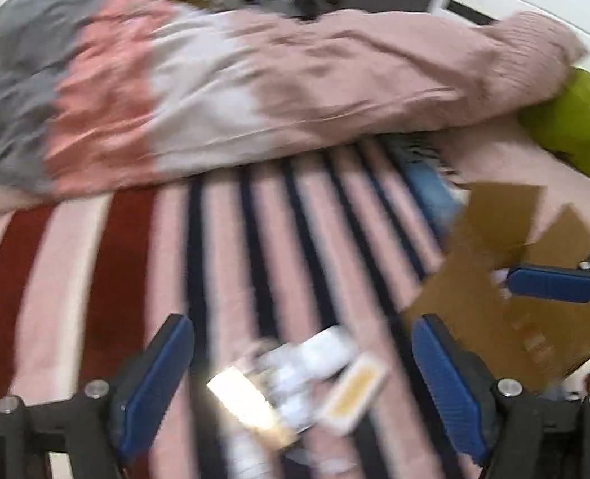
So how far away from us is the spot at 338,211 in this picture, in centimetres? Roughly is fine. Roughly 48 centimetres from the viewpoint.
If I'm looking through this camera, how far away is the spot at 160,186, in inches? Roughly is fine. 18 inches or so.
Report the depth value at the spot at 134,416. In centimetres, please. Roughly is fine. That's 7 centimetres.
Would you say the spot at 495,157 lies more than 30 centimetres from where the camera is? Yes
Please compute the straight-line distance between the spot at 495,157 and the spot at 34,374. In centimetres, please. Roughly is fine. Roughly 74 centimetres in a straight line.
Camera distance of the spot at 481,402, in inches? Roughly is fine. 3 inches, roughly.
